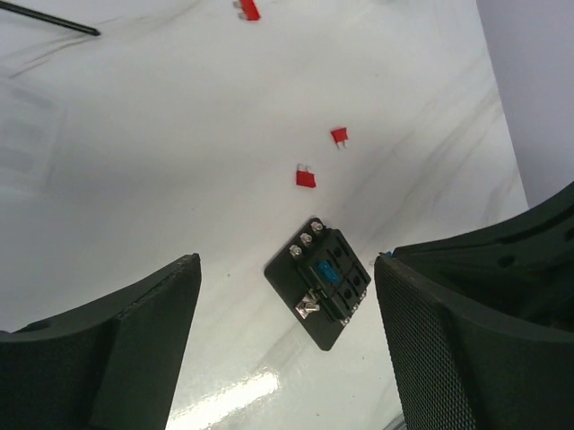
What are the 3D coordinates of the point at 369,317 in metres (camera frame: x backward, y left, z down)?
(-0.317, -0.074, 0.091)

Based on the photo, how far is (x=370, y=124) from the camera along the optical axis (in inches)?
14.48

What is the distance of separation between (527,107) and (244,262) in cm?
60.3

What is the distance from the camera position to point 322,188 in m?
0.309

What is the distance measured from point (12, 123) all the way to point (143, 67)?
8.5 centimetres

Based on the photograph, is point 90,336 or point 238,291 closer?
point 90,336

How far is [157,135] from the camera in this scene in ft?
0.749

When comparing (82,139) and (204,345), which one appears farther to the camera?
(204,345)

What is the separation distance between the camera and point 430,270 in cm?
21.8

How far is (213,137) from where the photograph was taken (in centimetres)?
25.3

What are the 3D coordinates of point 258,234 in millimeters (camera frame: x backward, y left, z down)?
(-262, 21, 13)

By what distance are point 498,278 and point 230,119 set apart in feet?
0.671

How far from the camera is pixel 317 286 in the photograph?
0.266 m

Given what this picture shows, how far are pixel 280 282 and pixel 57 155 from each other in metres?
0.163

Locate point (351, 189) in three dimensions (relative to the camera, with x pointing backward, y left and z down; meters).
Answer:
(-0.332, -0.060, -0.026)

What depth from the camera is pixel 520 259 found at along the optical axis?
17.4cm

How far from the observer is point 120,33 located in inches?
8.85

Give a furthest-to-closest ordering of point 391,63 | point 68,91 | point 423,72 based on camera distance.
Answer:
point 423,72
point 391,63
point 68,91

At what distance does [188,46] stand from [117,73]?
0.059 metres

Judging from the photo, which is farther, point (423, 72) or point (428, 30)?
point (428, 30)

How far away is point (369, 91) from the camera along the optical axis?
378 millimetres

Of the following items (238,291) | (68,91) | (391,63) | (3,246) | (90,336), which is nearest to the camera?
(90,336)

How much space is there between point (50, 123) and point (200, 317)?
0.143 m
